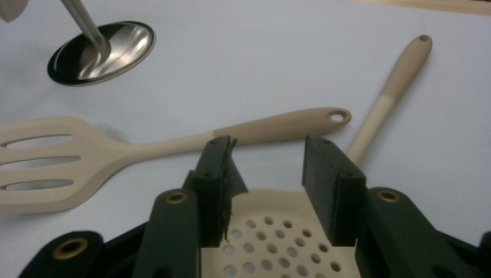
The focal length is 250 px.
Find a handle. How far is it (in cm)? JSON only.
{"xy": [413, 57], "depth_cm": 23.9}
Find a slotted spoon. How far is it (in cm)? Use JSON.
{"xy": [104, 154], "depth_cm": 21.1}
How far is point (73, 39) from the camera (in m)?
0.348
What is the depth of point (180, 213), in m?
0.065
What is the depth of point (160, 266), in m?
0.049
